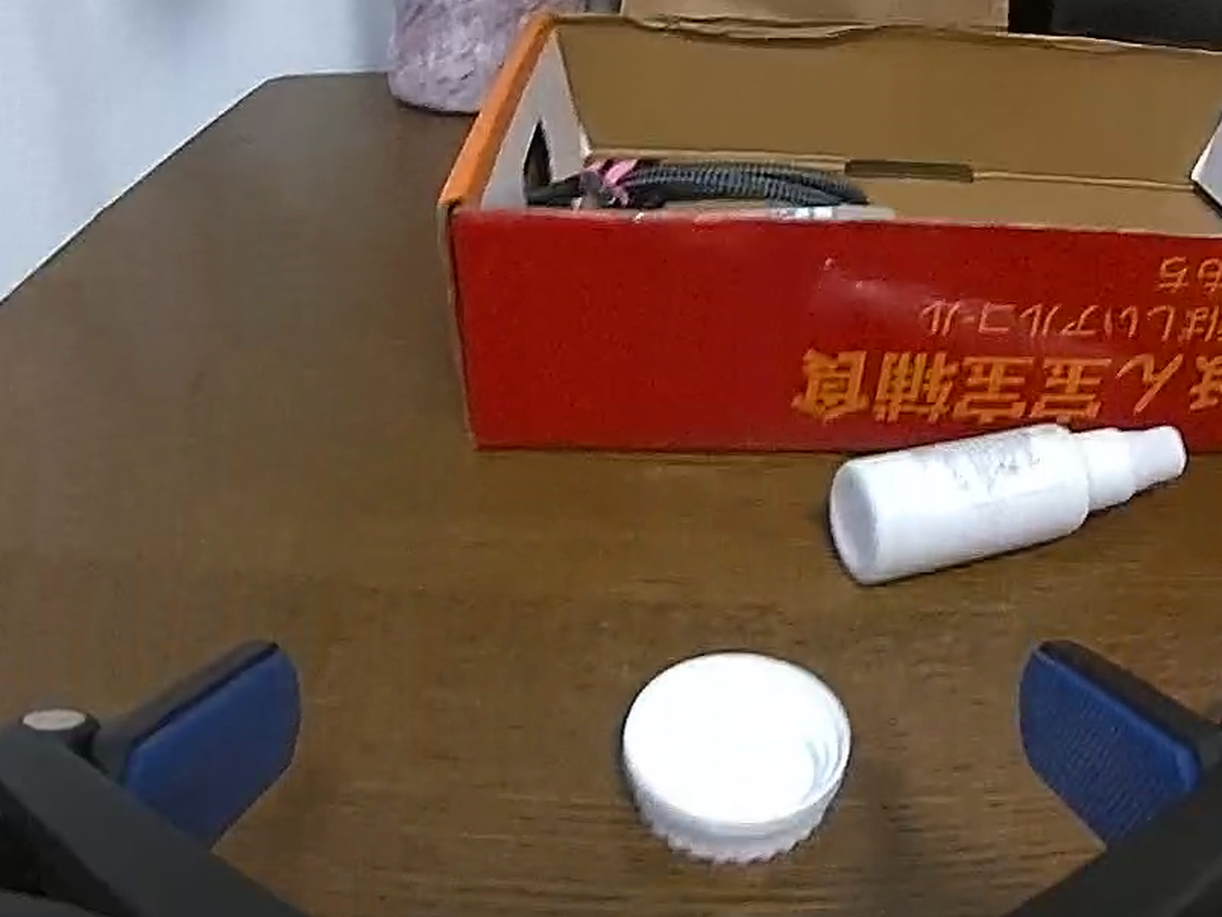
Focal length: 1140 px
Asked to hand over the right-hand one of the two as seen in the picture, which would you give, the white cap seen at (x=738, y=753) or the white spray bottle seen at (x=988, y=498)? the white spray bottle
If the white cap seen at (x=738, y=753) is to end up where the white spray bottle seen at (x=988, y=498) is now, must it go right or left in the camera view? right
Suppose the image is mirrored so that its left and right trade places. Is the red cardboard box seen at (x=972, y=330) then on the left or right side? left
